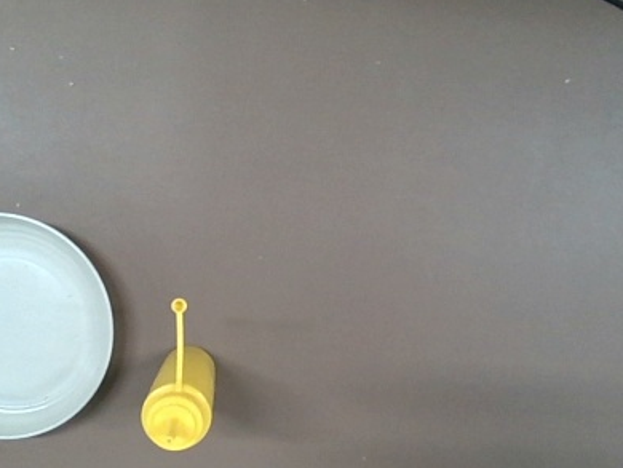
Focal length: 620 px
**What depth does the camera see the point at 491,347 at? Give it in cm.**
About 56.9 centimetres.

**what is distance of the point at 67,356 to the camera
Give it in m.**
About 0.530 metres.

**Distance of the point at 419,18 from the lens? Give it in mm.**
About 559 millimetres.

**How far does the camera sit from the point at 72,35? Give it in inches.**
About 21.0 inches.

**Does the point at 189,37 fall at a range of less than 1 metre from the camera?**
Yes.

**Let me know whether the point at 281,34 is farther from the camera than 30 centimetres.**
Yes.

